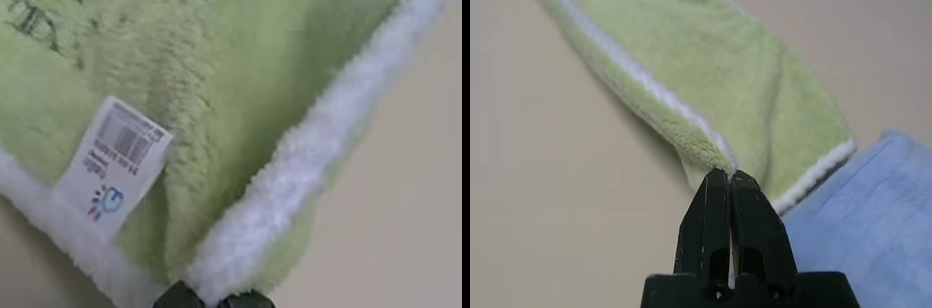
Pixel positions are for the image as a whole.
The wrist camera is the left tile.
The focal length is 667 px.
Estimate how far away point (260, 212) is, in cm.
12.1
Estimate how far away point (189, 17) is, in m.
0.17
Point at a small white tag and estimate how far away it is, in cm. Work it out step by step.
Position in the image: (118, 163)
Edge pixels: (80, 222), (143, 117)
Size in the image = sqrt((143 - 80)^2 + (222 - 117)^2) = 122 px
True size: about 3.0 cm
Distance from the camera = focal length * true size / size in the image = 667 * 3.0 / 122 = 16.4 cm
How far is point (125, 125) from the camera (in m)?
0.16
